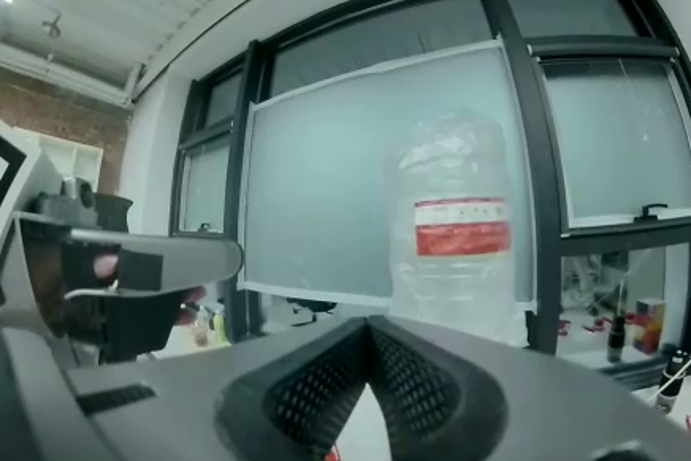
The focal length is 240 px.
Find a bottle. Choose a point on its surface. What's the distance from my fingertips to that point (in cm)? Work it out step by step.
Where the fingertips would meet: at (349, 314), depth ≈ 10.7 cm
Bottle: at (450, 241), depth ≈ 38.3 cm
Ahead = object depth − fingertip depth = 38.3 − 10.7 = 27.6 cm
Right of the fingertips ≈ 15.1 cm
Down from the fingertips ≈ 1.3 cm
Distance = √(ahead² + right² + down²) = √(27.6² + 15.1² + 1.3²) = 31.5 cm
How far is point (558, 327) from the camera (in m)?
0.657
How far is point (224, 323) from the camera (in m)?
1.320
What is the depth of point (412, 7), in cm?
121.7
